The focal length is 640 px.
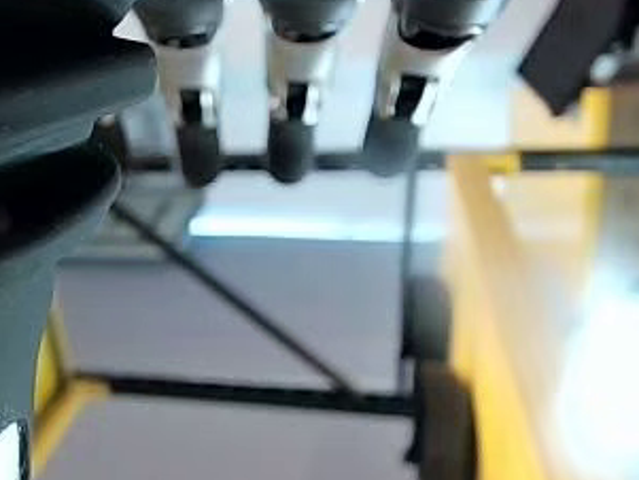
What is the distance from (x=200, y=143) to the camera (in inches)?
7.26

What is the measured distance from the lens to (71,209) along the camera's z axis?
0.214 ft

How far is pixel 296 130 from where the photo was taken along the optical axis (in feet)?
0.60

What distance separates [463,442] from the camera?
2.053 ft

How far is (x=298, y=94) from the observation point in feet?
0.56

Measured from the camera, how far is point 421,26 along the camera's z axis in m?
0.14

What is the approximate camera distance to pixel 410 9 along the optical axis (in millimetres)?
135
